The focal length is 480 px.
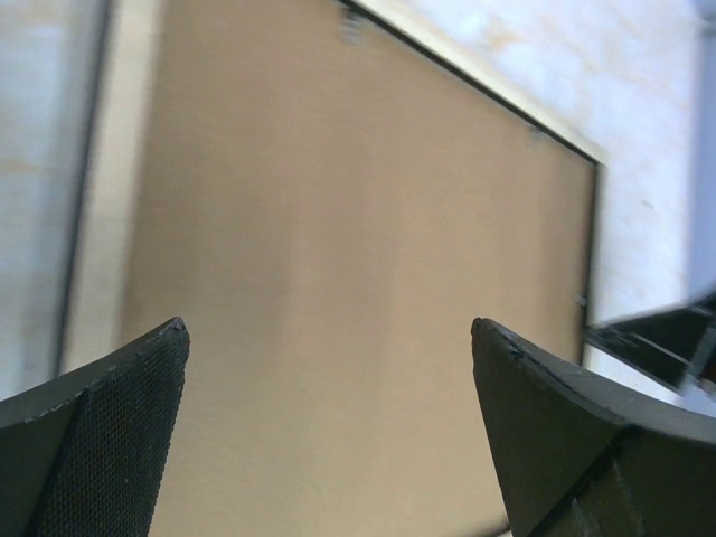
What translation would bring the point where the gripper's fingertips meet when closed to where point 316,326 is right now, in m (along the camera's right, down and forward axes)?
(-0.013, 0.011, 0.102)

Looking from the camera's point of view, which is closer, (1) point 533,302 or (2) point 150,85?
(2) point 150,85

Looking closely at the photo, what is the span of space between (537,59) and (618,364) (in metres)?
0.338

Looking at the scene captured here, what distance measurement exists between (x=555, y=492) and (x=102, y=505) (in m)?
0.088

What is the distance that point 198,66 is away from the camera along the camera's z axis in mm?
202

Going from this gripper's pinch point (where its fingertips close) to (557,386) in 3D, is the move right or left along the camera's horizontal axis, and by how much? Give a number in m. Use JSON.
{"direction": "right", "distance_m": 0.047}

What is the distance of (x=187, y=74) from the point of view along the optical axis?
0.652 ft

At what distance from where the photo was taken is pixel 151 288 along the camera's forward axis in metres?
0.191

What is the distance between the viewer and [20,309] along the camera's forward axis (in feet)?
0.524

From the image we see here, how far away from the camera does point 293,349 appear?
241 mm

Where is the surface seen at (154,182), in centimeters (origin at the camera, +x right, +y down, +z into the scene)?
(-8.2, -3.5, 19.1)

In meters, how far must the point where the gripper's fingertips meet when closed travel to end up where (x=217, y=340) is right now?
0.084

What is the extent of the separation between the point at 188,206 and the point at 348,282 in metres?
0.098

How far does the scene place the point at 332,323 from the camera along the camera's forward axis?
258mm

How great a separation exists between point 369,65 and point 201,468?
22.4 cm

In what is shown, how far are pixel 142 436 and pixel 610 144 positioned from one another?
538 millimetres

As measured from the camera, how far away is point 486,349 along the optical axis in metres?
0.136

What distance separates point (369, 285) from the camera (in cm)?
27.6

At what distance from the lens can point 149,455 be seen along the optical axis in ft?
0.370

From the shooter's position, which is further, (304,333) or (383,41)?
(383,41)

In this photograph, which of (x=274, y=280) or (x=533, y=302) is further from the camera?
(x=533, y=302)

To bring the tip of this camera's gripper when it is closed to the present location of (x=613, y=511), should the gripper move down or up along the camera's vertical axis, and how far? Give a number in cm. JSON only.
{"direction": "down", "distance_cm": 1.9}

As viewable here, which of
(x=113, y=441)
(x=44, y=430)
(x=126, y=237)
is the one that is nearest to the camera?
(x=44, y=430)

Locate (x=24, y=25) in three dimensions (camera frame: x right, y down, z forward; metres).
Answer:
(-0.115, -0.084, 0.158)

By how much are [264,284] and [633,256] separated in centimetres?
49.9

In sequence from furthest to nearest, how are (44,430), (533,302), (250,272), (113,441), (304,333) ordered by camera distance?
(533,302)
(304,333)
(250,272)
(113,441)
(44,430)

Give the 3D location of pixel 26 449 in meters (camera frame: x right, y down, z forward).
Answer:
(-0.048, 0.026, 0.066)
